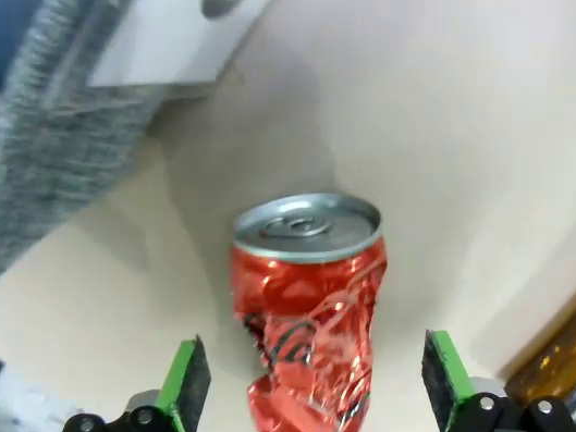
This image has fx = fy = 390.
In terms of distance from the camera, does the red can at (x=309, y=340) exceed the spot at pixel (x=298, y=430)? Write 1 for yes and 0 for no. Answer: 0
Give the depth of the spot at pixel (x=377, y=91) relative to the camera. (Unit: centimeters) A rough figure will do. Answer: Close to 14cm.
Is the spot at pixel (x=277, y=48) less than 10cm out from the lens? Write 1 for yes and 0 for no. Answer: 0
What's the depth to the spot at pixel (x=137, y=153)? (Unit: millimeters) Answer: Somewhere near 142mm.
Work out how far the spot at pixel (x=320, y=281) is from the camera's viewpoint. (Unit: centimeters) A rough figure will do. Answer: 11cm, roughly.
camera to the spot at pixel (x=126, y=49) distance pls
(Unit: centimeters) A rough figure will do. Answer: Roughly 7cm.
